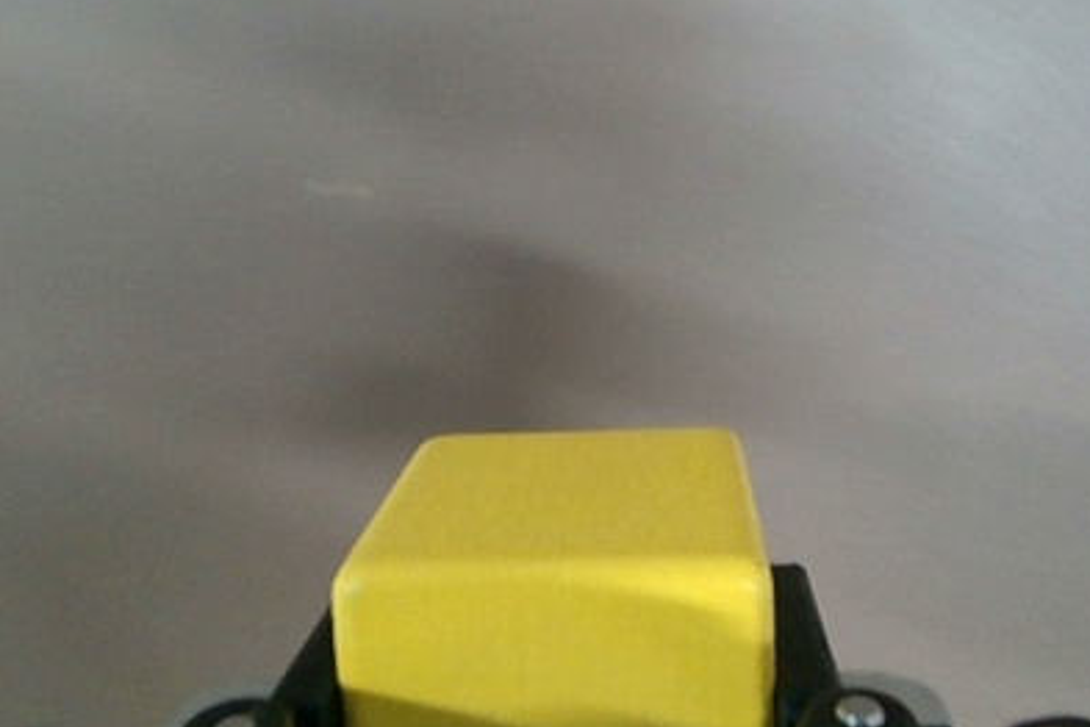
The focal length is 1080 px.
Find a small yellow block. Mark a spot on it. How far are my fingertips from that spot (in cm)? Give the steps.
Where the fingertips would meet: at (576, 617), depth: about 16.4 cm
Small yellow block: at (550, 597), depth: about 12.1 cm
Ahead = object depth - fingertip depth = 12.1 - 16.4 = -4.3 cm
Right of the fingertips: about 0.0 cm
Down from the fingertips: about -1.8 cm
Straight-line distance = sqrt(ahead^2 + right^2 + down^2) = sqrt((-4.3)^2 + 0.0^2 + (-1.8)^2) = 4.7 cm
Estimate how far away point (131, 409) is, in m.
0.300
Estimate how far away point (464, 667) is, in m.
0.122
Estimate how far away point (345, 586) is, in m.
0.122
